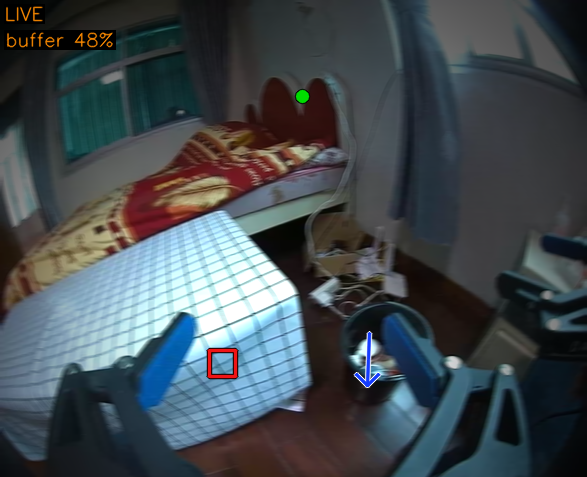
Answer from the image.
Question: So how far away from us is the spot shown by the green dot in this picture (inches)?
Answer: Around 45.7 inches

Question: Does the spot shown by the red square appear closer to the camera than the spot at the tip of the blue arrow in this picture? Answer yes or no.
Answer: Yes

